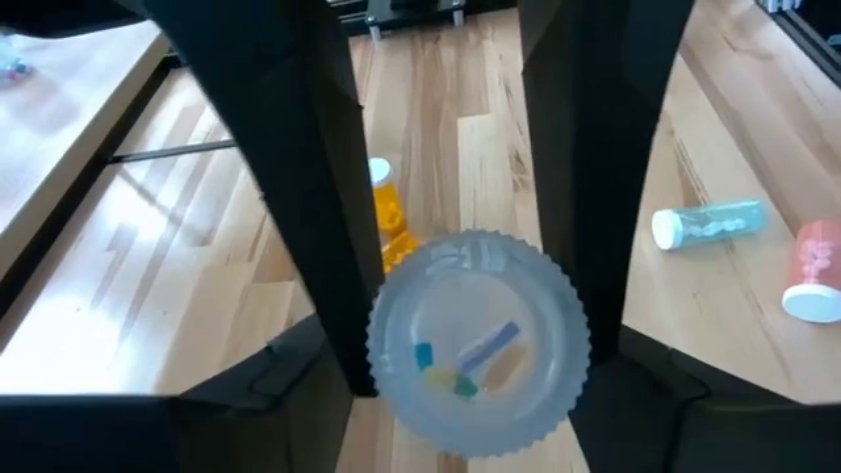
Which side of the orange bottle at column 398, row 241 needs a block so the white cap at column 810, row 300 can't slide sideways into it, right or left, from the camera's view?
Answer: Right.
Suppose a pointer is wrongly resting on the white cap at column 810, row 300 instead of the orange bottle at column 398, row 241. To fix it, should it slide right or left in the picture?
Answer: Left.
